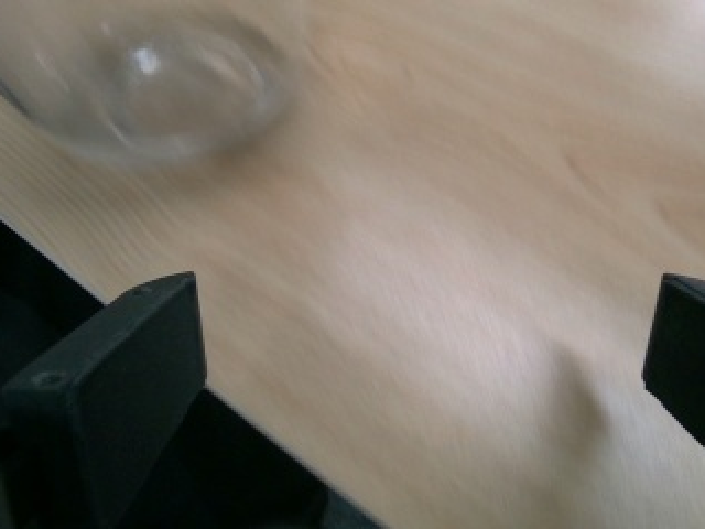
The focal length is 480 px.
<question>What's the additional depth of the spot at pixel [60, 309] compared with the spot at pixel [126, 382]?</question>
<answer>about 11.4 cm</answer>
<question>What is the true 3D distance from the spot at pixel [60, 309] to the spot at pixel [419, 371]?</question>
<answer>about 14.1 cm</answer>
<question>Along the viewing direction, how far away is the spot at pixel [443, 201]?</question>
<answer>about 13.3 cm</answer>
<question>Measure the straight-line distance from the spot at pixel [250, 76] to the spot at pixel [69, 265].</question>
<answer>about 7.6 cm</answer>
